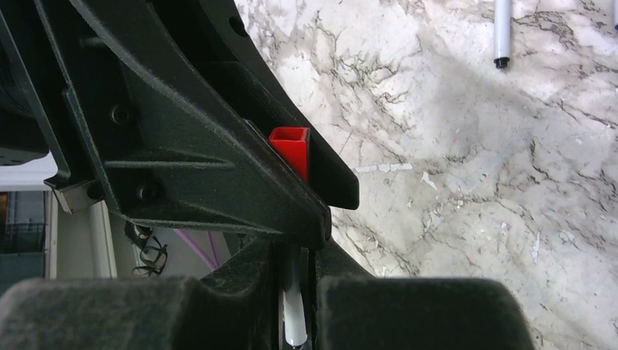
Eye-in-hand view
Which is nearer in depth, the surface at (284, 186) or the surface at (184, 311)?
surface at (184, 311)
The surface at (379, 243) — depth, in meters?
0.295
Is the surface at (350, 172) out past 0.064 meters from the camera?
Yep.
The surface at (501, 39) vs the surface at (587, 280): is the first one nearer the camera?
Nope.
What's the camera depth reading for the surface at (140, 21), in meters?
0.094
